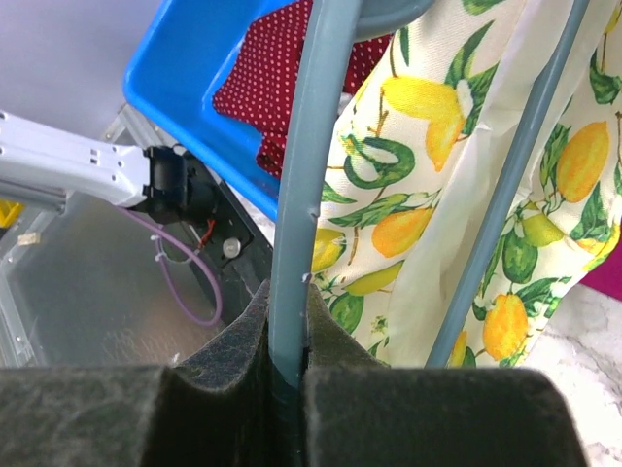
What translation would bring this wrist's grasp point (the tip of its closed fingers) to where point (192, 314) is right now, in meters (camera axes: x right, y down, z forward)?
(-0.170, 0.100, 0.475)

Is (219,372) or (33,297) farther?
(33,297)

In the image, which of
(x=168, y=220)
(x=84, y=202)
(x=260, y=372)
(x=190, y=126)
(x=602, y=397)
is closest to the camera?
(x=260, y=372)

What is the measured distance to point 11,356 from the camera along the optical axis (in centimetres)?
79.6

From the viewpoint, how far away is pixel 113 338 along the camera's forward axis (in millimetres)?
689

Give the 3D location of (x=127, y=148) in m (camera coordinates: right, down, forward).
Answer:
(-0.211, -0.098, 0.483)

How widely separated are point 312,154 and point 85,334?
0.77 meters

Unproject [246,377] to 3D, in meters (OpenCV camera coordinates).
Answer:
(-0.011, 0.023, 0.069)

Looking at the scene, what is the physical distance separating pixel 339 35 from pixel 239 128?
22.35 inches

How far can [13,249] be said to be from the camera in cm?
84.9

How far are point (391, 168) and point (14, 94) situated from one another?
70.7 cm

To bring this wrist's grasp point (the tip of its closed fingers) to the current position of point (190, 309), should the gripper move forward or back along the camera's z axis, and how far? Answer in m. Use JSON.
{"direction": "forward", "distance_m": 0.478}

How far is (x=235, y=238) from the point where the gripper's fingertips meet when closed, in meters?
0.47

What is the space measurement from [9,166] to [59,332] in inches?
18.08

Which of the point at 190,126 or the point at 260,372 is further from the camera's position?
the point at 190,126

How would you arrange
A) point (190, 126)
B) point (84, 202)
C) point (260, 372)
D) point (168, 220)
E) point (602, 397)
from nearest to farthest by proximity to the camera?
1. point (260, 372)
2. point (602, 397)
3. point (168, 220)
4. point (190, 126)
5. point (84, 202)

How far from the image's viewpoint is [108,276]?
71.7 centimetres

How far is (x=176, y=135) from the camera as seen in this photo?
1.718ft

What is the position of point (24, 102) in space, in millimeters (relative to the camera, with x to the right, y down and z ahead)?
(-450, -206, 656)

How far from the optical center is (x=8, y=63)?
60.1 centimetres

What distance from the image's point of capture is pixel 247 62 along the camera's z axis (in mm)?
611

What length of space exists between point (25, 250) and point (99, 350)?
301 millimetres

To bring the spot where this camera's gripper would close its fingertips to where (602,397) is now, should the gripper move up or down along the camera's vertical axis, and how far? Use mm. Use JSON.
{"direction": "down", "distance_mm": 136}

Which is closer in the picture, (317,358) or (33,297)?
(317,358)

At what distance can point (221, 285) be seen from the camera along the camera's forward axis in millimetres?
610

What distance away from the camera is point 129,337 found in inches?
26.53

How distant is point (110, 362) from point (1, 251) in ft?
1.32
